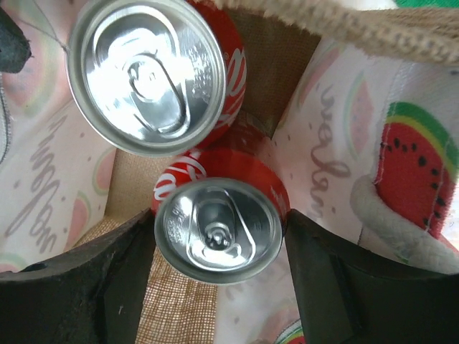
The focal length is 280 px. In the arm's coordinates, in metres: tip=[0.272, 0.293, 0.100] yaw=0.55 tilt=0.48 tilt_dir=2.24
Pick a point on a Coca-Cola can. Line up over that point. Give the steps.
Coca-Cola can: at (220, 206)
Spot straight below the gripper: (222, 212)
Error right in the image ≈ 0.002 m
Error up in the image ≈ 0.020 m
Image right, in the arm's axes = (cos(yaw), sin(yaw)) = (cos(0.55), sin(0.55)) = (0.853, 0.523)
Image up, in the arm's axes = (-sin(yaw), cos(yaw)) = (-0.523, 0.853)
Move = error right · image right + error up · image up = 0.002 · (0.853, 0.523) + 0.020 · (-0.523, 0.853) = (-0.009, 0.018) m
New position = tip + move = (0.272, 0.293) + (-0.009, 0.018) = (0.263, 0.311) m
Distance to move = √((-0.009)² + 0.018²) = 0.02012 m
Lined up already (within 0.02 m)? 0.02012 ≥ 0.02, so no
